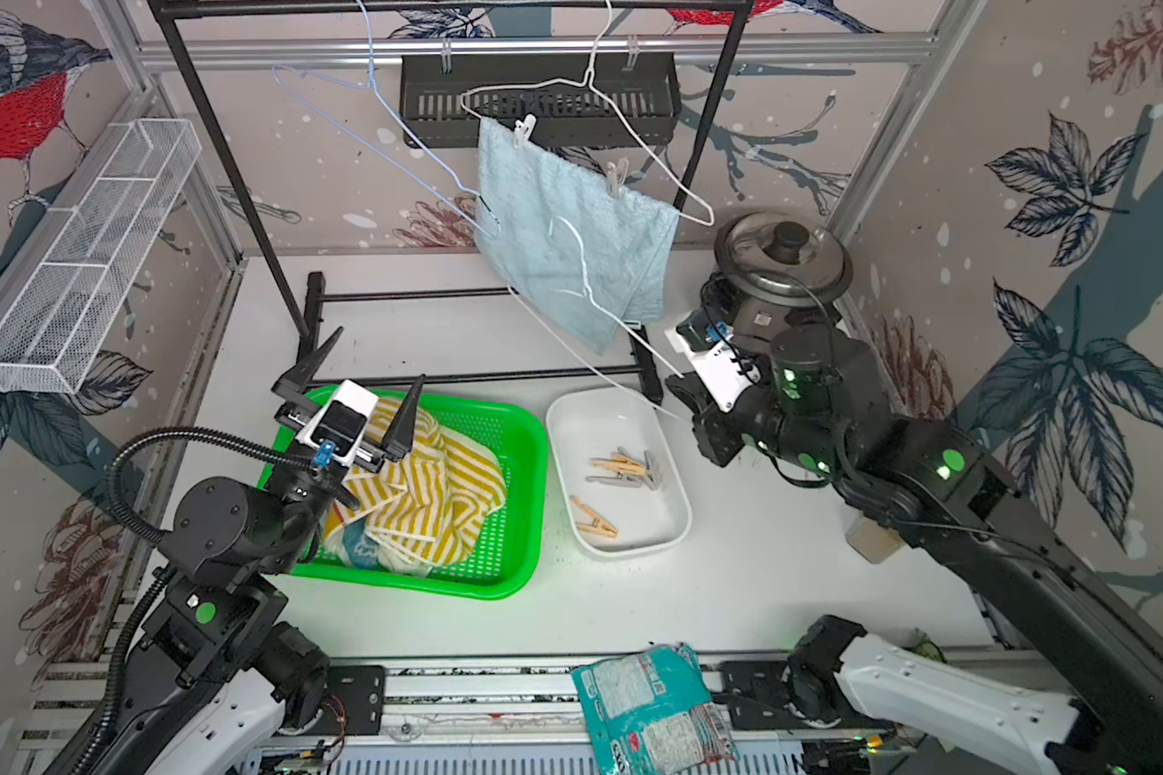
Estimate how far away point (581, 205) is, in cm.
85.2
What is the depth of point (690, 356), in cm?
57.7
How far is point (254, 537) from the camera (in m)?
0.45
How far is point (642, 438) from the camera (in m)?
0.97
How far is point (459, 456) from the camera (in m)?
0.91
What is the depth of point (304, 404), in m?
0.54
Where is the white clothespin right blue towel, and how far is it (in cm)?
(616, 176), 76.3 cm
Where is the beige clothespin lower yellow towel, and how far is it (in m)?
(596, 524), 0.877 m
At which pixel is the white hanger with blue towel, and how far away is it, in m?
(709, 219), 0.732 m
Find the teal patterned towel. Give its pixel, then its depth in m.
(355, 533), 0.860 m
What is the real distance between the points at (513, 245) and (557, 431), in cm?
29.7
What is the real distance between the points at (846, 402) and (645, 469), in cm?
48.4
